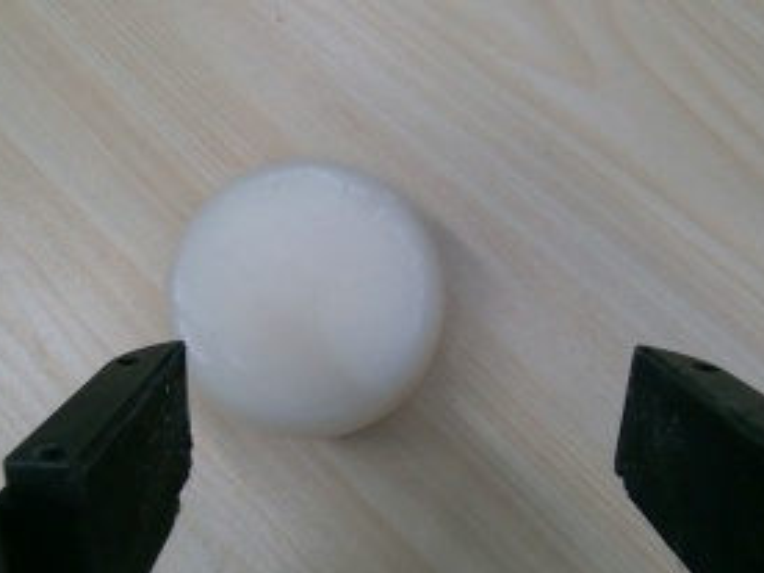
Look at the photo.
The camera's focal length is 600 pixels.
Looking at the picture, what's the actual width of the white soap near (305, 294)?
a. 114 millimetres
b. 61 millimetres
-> b
